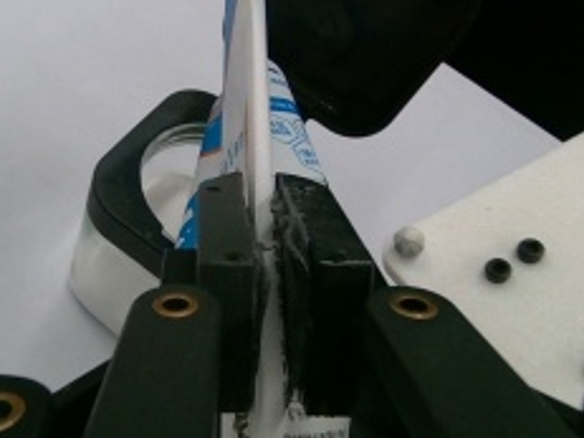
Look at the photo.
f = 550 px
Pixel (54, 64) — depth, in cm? 29.1 centimeters
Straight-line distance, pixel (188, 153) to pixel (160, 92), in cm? 13.1 centimeters
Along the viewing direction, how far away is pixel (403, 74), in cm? 19.4 centimeters
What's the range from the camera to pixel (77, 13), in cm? 31.9 centimeters
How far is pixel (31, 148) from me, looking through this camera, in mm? 257 millimeters
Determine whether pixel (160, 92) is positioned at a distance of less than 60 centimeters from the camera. yes
